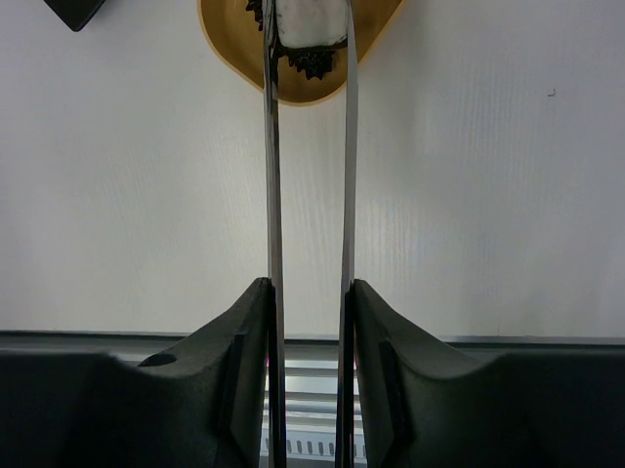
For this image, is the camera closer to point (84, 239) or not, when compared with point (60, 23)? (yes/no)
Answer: No
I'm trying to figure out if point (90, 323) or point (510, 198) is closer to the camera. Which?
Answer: Point (510, 198)
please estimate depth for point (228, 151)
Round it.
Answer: 29 cm
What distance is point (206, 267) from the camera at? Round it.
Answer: 33 cm
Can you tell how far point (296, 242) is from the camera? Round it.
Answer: 31 cm
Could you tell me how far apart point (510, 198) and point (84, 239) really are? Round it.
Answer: 35 cm
